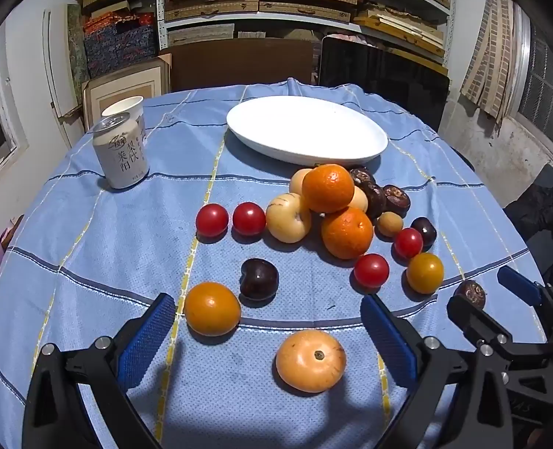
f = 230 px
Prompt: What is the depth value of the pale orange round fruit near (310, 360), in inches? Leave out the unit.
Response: 4.5

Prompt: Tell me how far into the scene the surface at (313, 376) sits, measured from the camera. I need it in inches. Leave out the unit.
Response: 4.3

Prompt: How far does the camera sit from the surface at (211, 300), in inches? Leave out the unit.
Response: 5.2

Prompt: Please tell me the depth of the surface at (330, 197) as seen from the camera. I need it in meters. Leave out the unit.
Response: 0.170

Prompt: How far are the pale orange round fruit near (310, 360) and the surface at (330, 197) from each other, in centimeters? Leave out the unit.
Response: 11.7

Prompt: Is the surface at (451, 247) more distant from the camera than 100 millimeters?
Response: yes

